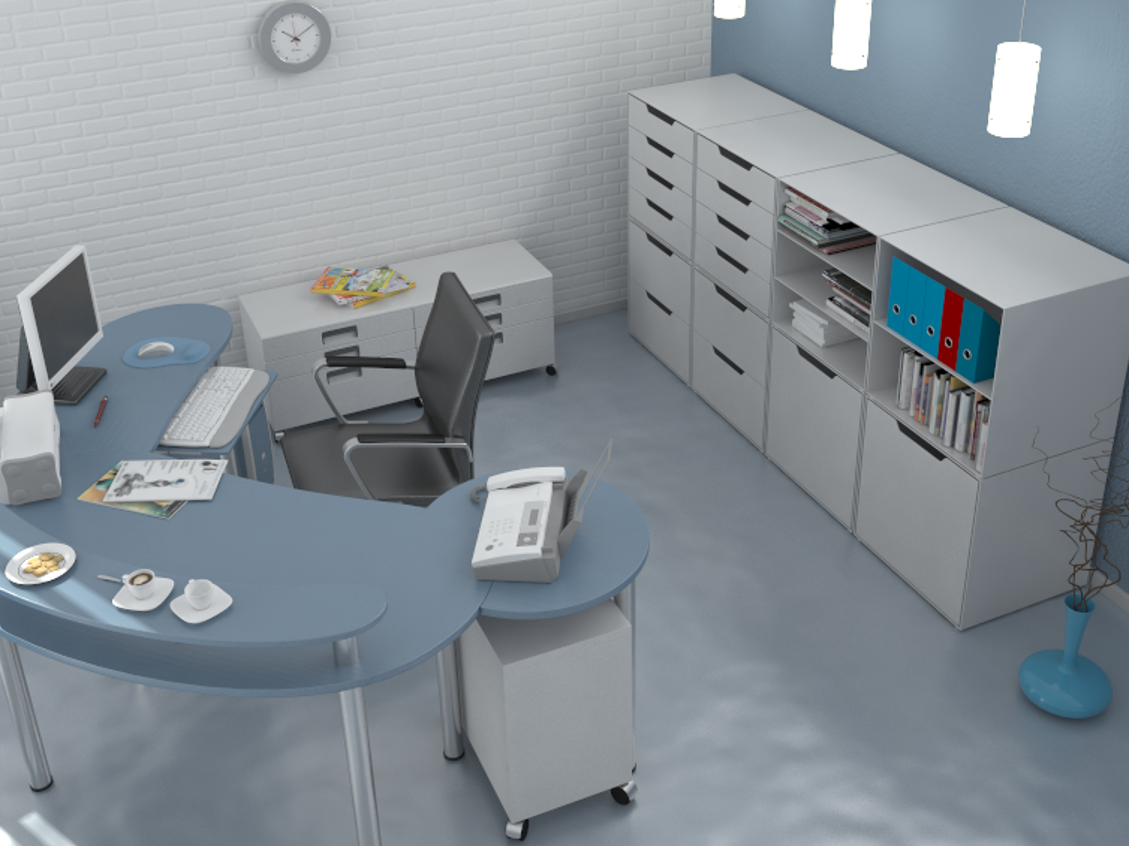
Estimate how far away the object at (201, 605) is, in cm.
301.5
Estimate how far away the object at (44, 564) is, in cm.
316.4
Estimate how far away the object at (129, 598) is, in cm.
305.5
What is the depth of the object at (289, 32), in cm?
513.3
